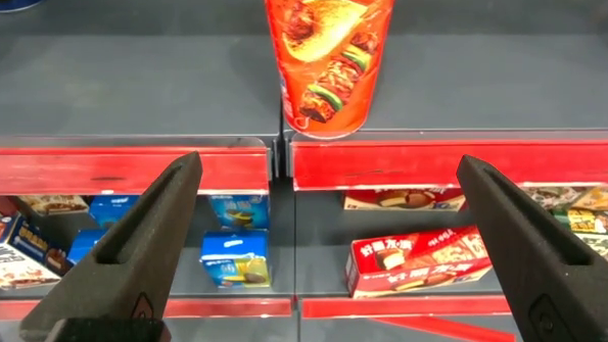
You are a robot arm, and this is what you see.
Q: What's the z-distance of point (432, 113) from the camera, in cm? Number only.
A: 26.2
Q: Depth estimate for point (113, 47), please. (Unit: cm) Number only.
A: 32.7
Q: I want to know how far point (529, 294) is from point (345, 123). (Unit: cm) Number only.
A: 17.2
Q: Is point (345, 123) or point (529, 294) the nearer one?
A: point (529, 294)
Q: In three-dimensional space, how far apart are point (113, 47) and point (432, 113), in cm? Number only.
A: 30.4
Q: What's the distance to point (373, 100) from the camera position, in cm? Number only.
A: 27.2
